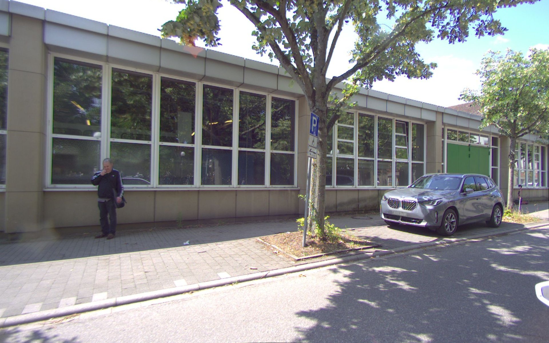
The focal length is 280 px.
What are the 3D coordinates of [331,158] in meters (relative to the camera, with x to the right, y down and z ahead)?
(2.13, -0.56, 10.99)

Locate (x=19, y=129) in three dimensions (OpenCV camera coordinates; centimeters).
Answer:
(-545, -89, 596)

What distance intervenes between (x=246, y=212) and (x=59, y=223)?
15.6ft

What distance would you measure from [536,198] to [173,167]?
2541 centimetres

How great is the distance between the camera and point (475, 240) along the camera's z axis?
276 inches

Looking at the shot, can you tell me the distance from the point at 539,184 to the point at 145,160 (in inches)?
1074

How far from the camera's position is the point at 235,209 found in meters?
8.79

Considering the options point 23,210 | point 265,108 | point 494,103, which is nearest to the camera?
point 23,210

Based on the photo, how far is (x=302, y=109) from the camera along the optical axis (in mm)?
9817

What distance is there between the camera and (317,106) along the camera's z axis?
5.97 metres

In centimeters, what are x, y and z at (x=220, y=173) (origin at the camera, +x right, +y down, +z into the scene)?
(-195, 0, 972)

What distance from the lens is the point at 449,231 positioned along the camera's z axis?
761 centimetres

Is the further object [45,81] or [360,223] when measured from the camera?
[360,223]

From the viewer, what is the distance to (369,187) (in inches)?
463

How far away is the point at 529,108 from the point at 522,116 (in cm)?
145

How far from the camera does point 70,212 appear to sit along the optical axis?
22.0 feet

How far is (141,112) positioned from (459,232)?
843 inches

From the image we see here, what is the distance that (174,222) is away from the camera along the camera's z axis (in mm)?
7929

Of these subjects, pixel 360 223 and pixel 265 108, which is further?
pixel 265 108

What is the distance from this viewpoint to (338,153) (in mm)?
11152

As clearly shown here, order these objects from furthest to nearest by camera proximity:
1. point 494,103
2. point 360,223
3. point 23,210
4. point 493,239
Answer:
point 494,103
point 360,223
point 493,239
point 23,210

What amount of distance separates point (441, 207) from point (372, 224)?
6.51 feet

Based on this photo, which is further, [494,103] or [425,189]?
[494,103]
